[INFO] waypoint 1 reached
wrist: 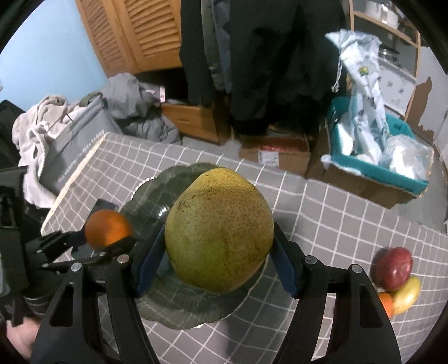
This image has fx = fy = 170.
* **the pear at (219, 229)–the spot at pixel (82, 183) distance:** 0.477 m.
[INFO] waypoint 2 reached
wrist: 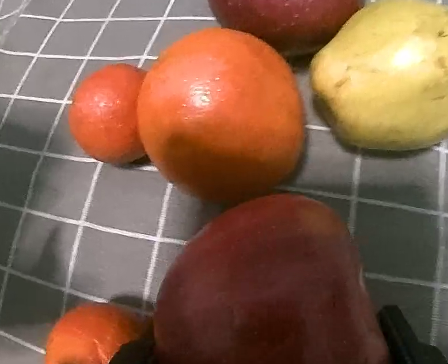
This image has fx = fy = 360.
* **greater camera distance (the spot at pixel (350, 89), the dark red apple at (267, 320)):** The spot at pixel (350, 89).
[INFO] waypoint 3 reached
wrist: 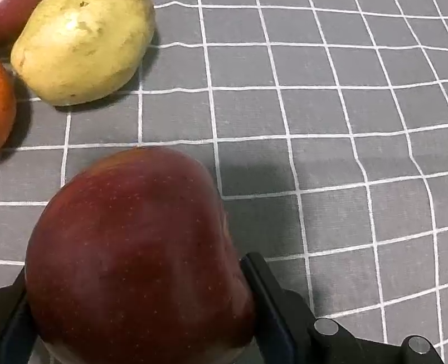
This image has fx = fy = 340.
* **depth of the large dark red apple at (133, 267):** 0.069 m.
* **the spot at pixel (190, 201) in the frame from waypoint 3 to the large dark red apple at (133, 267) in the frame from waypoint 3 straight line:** 0.021 m.
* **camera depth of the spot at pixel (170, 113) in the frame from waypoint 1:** 0.831 m.
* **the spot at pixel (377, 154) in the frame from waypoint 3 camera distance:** 0.186 m.
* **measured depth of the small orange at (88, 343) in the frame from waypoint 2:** 0.100 m.
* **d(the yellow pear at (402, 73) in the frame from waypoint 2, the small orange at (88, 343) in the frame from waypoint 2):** 0.135 m.
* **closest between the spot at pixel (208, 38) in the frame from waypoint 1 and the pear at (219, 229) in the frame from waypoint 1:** The pear at (219, 229) in the frame from waypoint 1.
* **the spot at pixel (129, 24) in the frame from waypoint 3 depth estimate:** 0.145 m.
